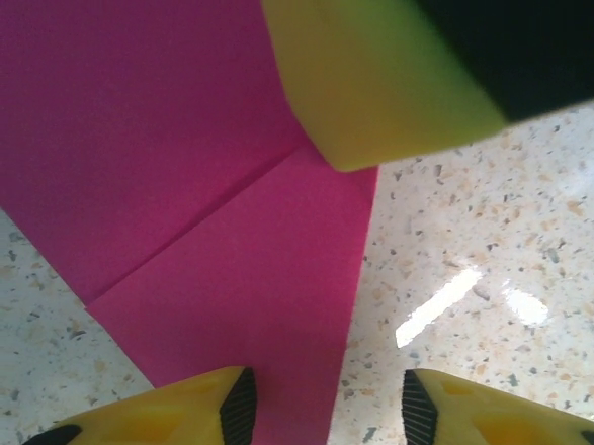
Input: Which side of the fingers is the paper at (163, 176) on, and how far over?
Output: 4.5 cm to the left
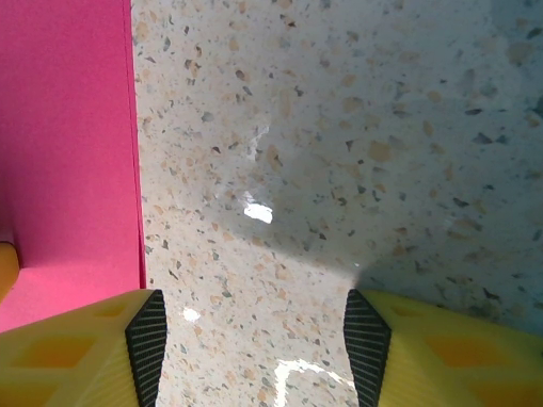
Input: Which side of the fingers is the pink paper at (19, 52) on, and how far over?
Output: 7.2 cm to the left
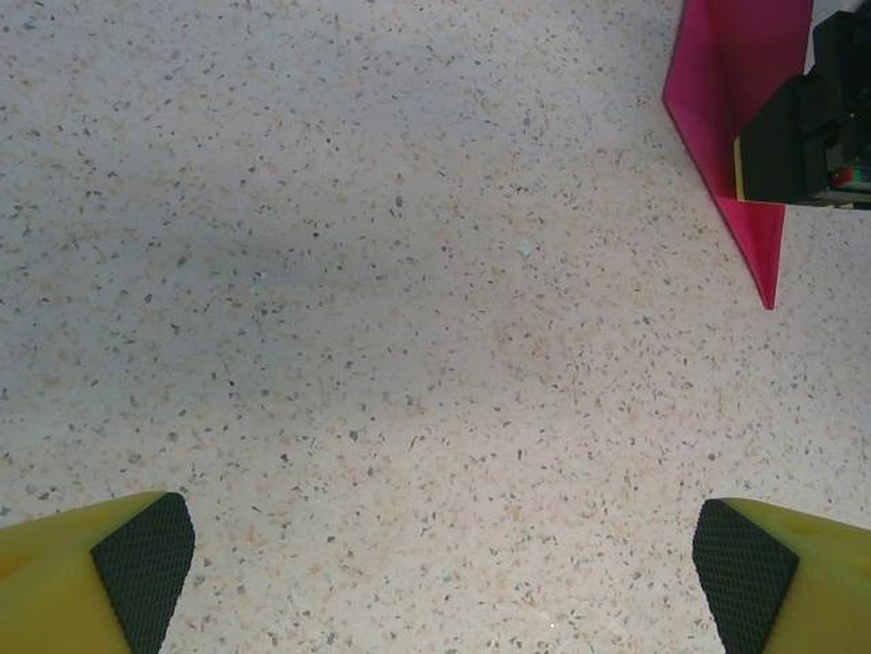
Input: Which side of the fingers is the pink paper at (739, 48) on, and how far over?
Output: 17.3 cm to the right
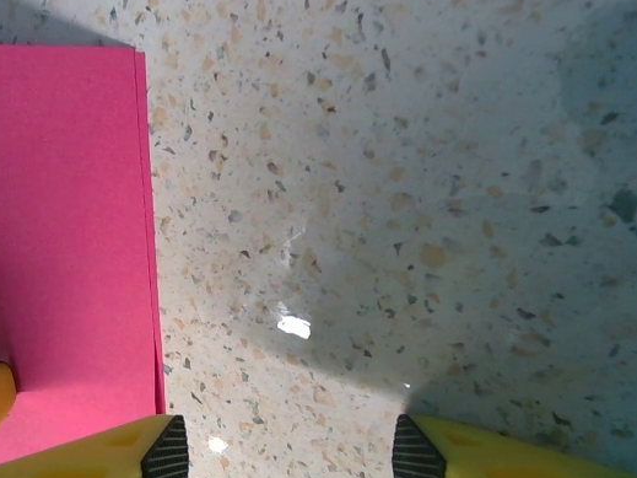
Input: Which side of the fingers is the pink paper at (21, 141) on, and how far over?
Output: 7.1 cm to the left
